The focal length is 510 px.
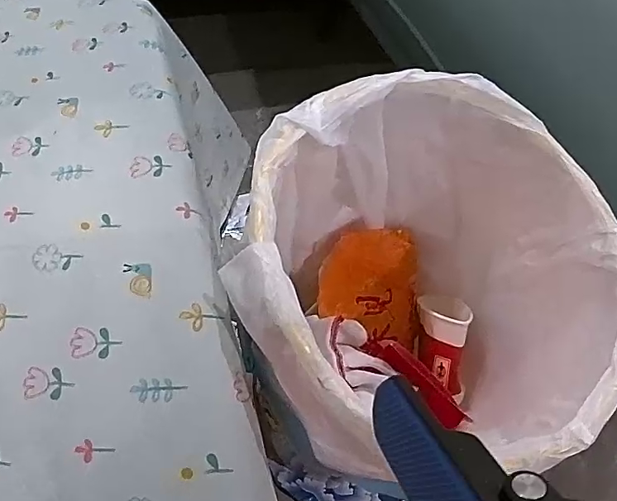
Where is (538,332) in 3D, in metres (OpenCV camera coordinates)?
(0.179, 0.061, 0.359)

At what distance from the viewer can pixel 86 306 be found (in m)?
0.228

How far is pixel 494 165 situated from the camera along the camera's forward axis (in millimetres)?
363

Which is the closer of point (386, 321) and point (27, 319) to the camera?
point (27, 319)

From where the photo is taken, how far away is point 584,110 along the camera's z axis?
0.505m

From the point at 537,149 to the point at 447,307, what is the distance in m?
0.152

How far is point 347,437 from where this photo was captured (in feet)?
0.697

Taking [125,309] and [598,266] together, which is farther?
[598,266]

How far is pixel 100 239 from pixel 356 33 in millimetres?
1051

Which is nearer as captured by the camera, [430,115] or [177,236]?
[177,236]

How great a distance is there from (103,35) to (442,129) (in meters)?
0.261

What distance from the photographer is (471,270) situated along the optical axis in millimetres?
422

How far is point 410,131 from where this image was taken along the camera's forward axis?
13.72 inches

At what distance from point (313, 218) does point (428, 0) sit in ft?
1.496

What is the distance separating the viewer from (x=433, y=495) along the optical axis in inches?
3.48

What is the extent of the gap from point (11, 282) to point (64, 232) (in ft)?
0.128

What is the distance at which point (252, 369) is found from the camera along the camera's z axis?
0.258m

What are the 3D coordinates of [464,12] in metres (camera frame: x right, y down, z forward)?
(0.219, -0.298, 0.592)

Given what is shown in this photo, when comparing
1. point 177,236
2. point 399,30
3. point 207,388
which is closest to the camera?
point 207,388

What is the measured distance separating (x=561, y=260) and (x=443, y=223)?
0.369 ft

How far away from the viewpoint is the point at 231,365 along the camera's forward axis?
0.756ft

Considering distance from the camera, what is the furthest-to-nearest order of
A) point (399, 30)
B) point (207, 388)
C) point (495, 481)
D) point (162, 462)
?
point (399, 30) > point (207, 388) > point (162, 462) > point (495, 481)

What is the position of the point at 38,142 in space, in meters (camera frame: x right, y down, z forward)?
(-0.162, -0.067, 0.273)
